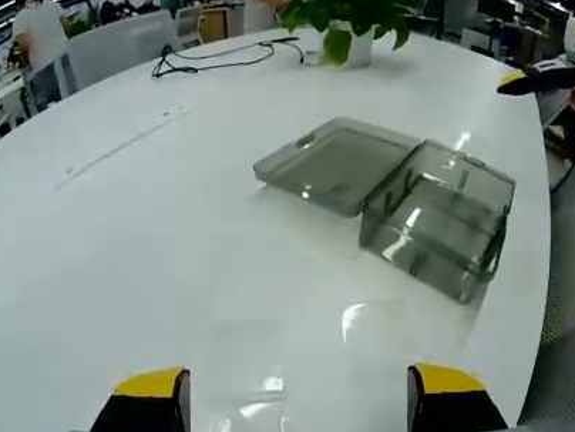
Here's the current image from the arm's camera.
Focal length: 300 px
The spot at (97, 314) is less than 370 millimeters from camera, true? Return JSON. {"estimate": true}
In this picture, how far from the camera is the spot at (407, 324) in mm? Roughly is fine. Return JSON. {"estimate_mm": 197}
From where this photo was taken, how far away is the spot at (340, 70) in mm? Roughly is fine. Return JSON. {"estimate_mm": 664}
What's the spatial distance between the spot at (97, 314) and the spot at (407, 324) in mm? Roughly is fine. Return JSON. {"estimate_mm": 246}
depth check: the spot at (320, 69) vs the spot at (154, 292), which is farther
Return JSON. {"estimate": "spot at (320, 69)"}
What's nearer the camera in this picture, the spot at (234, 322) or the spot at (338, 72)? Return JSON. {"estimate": "spot at (234, 322)"}
